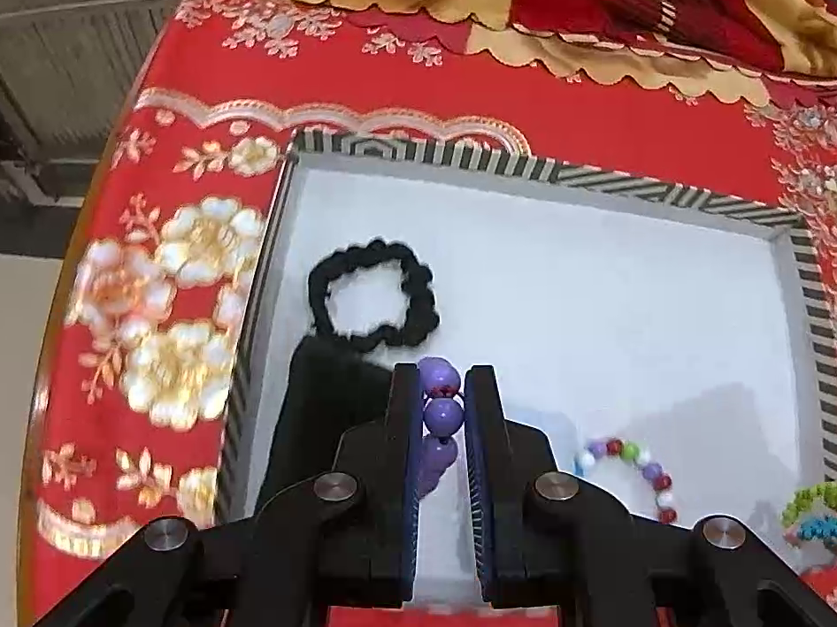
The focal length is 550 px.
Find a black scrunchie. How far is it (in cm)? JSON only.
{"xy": [349, 260], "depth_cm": 28.1}
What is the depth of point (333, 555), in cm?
6.7
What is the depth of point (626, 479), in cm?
25.5
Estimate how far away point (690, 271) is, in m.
0.317
